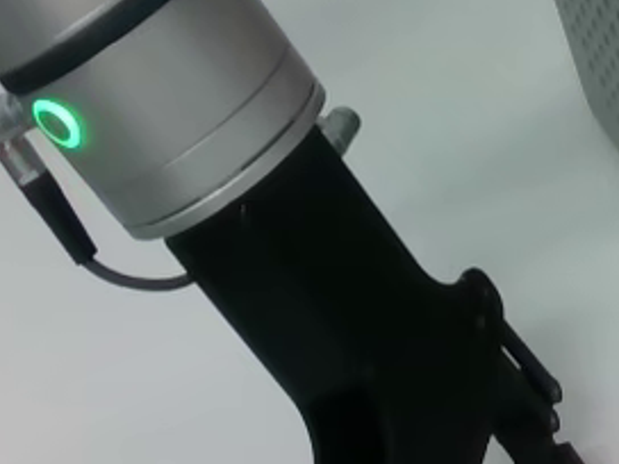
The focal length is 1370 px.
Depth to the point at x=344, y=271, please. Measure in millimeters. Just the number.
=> 301
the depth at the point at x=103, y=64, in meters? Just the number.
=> 0.273
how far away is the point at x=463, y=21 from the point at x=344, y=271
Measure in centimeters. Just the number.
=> 31.3
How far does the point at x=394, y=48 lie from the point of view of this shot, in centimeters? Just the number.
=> 59.5
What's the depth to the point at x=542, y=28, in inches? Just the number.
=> 22.3
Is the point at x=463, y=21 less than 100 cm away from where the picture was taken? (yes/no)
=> Yes.
